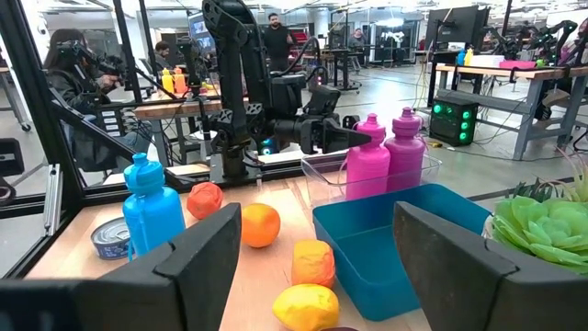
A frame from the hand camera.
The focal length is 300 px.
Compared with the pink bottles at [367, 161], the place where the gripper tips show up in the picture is lower.
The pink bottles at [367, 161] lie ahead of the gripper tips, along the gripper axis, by 38.6 cm.
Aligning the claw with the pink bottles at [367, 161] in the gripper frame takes 11.8 cm right and 12.1 cm down.
